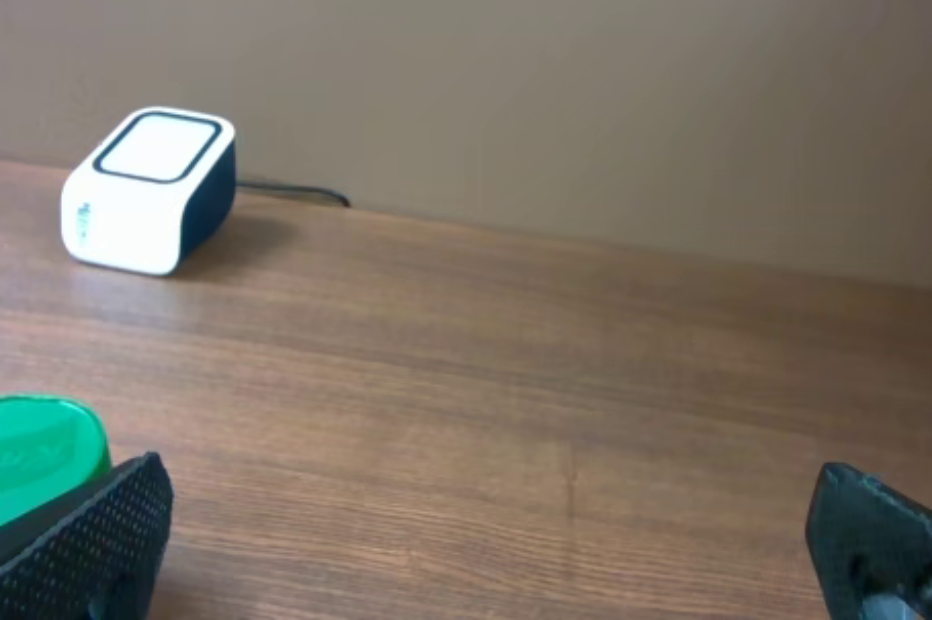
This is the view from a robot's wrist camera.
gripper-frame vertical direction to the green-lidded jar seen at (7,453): down
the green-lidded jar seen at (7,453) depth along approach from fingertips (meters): 0.094
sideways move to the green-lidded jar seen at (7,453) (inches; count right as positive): -6.2
